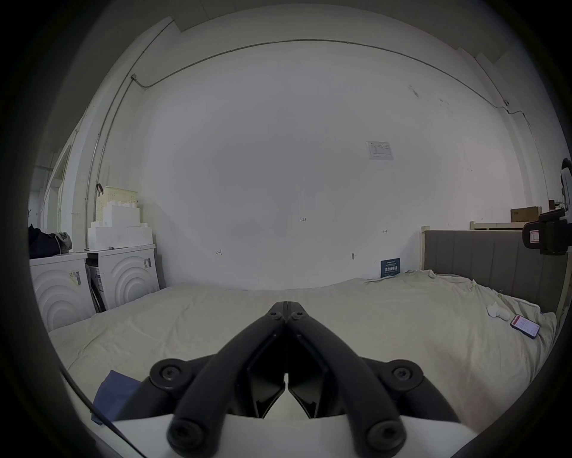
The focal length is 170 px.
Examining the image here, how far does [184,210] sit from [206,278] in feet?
1.925

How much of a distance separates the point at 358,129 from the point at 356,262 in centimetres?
104.0

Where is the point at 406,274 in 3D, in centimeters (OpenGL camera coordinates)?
(85.6, -32.2, -98.9)

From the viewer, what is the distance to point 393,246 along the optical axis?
110.8cm

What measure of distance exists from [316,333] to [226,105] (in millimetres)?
1732

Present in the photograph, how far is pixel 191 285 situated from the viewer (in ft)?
3.809

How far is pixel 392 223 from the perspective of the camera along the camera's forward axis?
111.0cm

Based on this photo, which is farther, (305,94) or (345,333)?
(305,94)

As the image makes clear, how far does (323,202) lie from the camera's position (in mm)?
1151

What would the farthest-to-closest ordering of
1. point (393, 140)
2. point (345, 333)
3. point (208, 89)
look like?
1. point (208, 89)
2. point (393, 140)
3. point (345, 333)

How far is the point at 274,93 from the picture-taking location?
3.864 feet

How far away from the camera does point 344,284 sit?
41.66 inches

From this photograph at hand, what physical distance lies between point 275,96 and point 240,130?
0.450 metres

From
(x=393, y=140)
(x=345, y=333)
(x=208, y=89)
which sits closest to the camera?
(x=345, y=333)

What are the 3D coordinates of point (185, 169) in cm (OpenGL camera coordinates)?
(-87.6, 51.5, -123.4)

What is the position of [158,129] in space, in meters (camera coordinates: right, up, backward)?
(-1.387, 1.083, -1.269)

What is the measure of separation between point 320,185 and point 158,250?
1.499 meters

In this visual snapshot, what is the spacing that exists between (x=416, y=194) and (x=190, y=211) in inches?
72.56

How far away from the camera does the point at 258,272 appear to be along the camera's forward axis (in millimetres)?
1175

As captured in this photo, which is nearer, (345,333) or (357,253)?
(345,333)

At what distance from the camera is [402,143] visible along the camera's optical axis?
109.4cm

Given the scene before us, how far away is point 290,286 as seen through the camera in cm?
115.7
